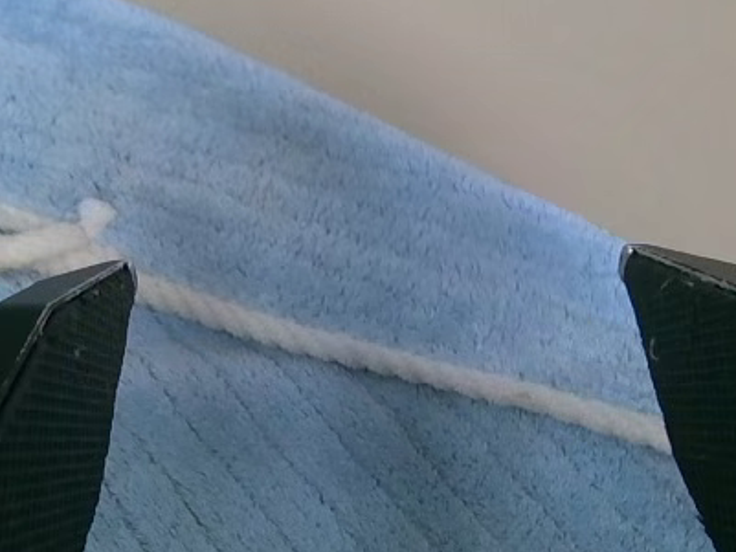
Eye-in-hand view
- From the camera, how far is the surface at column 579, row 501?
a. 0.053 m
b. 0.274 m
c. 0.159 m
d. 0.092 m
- c
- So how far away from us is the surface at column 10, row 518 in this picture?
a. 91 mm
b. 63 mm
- b
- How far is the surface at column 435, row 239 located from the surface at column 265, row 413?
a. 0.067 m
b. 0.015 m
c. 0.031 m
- a
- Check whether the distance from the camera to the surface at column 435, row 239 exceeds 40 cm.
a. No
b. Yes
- a
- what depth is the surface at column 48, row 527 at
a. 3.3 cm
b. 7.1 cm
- b
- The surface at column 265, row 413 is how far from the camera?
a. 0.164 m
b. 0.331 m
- a
